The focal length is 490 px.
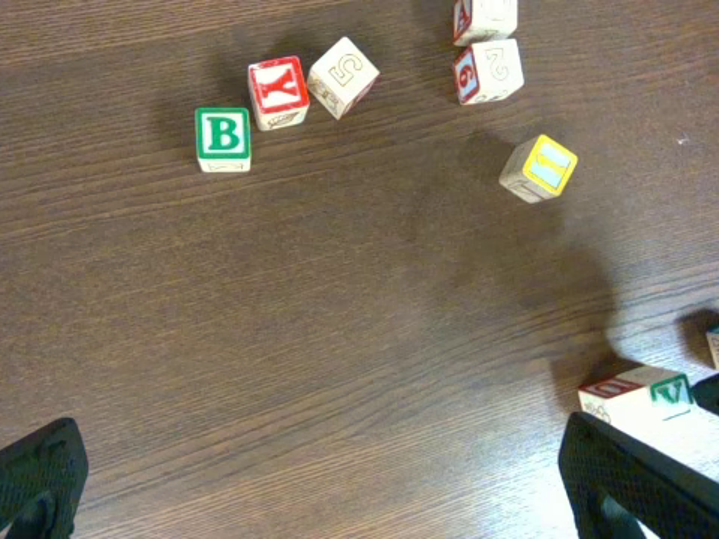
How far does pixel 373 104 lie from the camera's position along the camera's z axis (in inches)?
12.70

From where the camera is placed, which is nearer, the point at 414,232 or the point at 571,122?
the point at 414,232

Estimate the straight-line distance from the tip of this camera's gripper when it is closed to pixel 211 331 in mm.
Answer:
217

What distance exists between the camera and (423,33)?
13.09 inches

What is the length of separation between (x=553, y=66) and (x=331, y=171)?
180 millimetres

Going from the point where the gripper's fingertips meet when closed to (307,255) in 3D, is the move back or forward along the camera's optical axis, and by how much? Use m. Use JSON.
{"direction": "forward", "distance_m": 0.215}

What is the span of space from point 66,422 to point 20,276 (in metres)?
0.237

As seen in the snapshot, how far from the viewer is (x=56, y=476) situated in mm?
82

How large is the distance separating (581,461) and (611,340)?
0.986ft

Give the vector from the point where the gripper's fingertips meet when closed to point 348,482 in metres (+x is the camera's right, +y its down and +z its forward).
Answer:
(0.000, 0.103, 0.216)

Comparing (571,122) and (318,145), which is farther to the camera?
(571,122)

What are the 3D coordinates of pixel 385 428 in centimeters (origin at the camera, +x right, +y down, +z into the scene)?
(1.6, 10.3, 31.7)

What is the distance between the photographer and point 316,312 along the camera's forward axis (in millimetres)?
310

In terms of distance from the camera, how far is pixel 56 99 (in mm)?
279

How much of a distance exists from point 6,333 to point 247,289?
0.465 ft

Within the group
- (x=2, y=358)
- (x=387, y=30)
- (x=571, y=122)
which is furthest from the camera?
(x=571, y=122)

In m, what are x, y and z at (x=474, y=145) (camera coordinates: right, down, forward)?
(0.078, -0.084, 0.338)

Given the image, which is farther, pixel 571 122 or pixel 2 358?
pixel 571 122

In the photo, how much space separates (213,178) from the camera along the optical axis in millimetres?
298

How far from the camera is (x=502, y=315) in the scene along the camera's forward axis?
338 millimetres

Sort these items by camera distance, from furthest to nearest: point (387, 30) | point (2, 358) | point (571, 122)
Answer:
point (571, 122)
point (387, 30)
point (2, 358)

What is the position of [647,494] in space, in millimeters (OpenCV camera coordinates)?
(42, 33, 74)

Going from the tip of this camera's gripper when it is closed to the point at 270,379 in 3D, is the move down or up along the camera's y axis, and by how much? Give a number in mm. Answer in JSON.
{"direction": "down", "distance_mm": 35}

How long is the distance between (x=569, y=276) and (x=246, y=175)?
233 millimetres

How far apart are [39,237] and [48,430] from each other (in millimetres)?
241

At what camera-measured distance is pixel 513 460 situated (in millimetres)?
336

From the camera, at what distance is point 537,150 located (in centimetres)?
31.0
